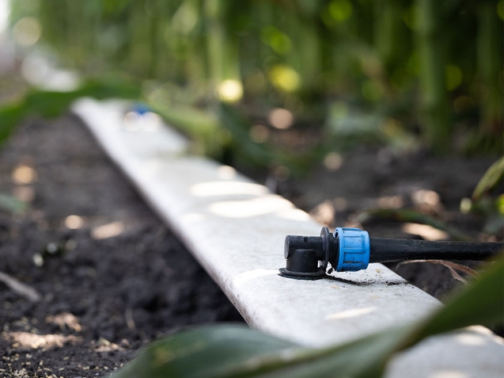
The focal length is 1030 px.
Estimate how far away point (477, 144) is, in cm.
135.8
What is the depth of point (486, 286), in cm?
59.1
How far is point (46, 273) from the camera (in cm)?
105.1
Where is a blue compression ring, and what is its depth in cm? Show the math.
Pixel: (352, 249)
Edge pixels: (350, 227), (355, 270)
Apparent span = sqrt((355 - 350)**2 + (270 - 227)**2) = 43 px
Actual span ~ 3.2 cm
Depth = focal length * actual span / apparent span = 1030 * 3.2 / 43 = 76.7 cm
